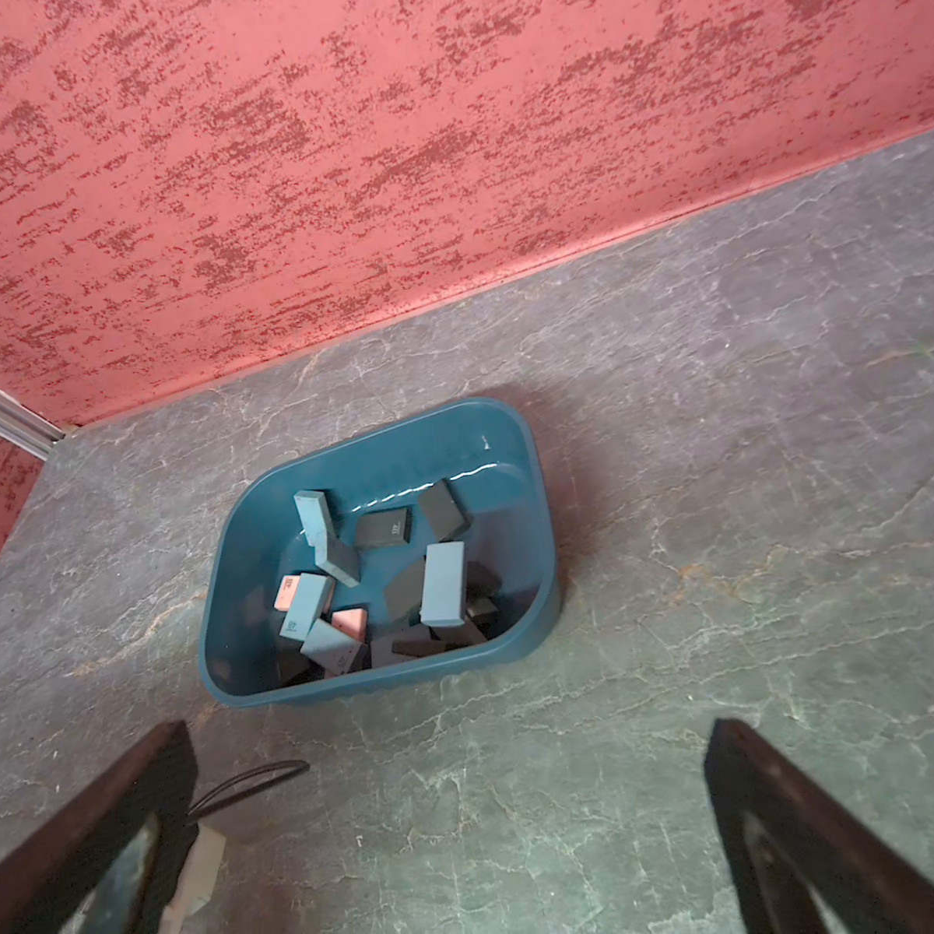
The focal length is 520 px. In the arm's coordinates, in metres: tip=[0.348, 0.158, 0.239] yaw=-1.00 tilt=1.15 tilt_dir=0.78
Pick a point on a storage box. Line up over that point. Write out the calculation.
Storage box: at (369, 679)
Going straight down, the gripper lands at: (640, 833)
Error right in the picture: about -0.120 m
Error up in the picture: about 0.064 m
Picture right, in the arm's axes = (cos(yaw), sin(yaw)) = (cos(-1.00), sin(-1.00)) = (0.540, -0.841)
Picture up, in the arm's axes = (-sin(yaw), cos(yaw)) = (0.841, 0.540)
Move = error right * picture right + error up * picture up = -0.120 * (0.540, -0.841) + 0.064 * (0.841, 0.540) = (-0.011, 0.135) m
Target = tip + move = (0.348, 0.158) + (-0.011, 0.135) = (0.337, 0.293) m
Distance to move = sqrt((-0.011)^2 + 0.135^2) = 0.135 m
Lined up to begin with (within 0.02 m)? 0.135 >= 0.02, so no
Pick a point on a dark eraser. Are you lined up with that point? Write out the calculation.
Dark eraser: at (386, 528)
Going straight down, the gripper lands at: (640, 833)
Error right in the picture: about -0.149 m
Error up in the picture: about 0.185 m
Picture right, in the arm's axes = (cos(yaw), sin(yaw)) = (cos(-1.00), sin(-1.00)) = (0.540, -0.841)
Picture up, in the arm's axes = (-sin(yaw), cos(yaw)) = (0.841, 0.540)
Move = error right * picture right + error up * picture up = -0.149 * (0.540, -0.841) + 0.185 * (0.841, 0.540) = (0.075, 0.225) m
Target = tip + move = (0.348, 0.158) + (0.075, 0.225) = (0.423, 0.383) m
Distance to move = sqrt(0.075^2 + 0.225^2) = 0.237 m
Lined up (within 0.02 m)? 0.237 >= 0.02, so no
